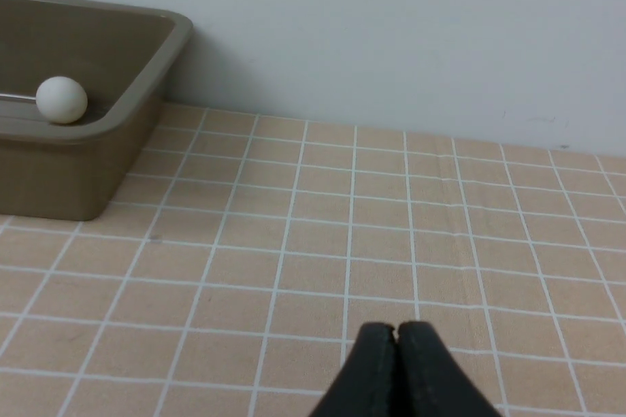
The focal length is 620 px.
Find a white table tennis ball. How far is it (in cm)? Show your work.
Pixel: (61, 96)
Opposite edges: (44, 116), (77, 83)
Apparent span = √((77 − 44)² + (116 − 83)²) = 47 px
Physical span ≈ 3.9 cm
Distance = focal length × physical span ÷ apparent span = 620 × 3.9 ÷ 47 = 51.4 cm
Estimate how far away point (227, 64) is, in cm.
57.9
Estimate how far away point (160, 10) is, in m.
0.55
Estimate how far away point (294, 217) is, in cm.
47.3
